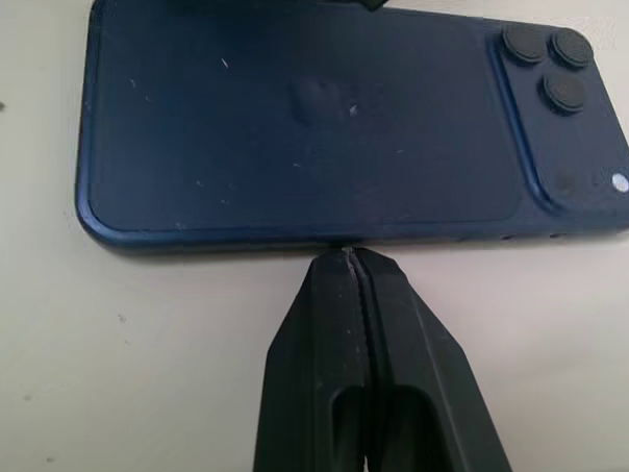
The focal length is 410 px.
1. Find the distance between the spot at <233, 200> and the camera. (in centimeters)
Its depth is about 9.0 centimeters.
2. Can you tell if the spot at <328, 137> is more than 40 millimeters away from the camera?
Yes.
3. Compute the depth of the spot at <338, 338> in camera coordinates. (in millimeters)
Roughly 63 millimeters from the viewpoint.
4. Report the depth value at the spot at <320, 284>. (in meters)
0.073 meters.
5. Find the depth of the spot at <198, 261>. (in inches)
I'd estimate 3.7 inches.
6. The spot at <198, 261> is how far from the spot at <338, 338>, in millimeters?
They're about 45 millimeters apart.
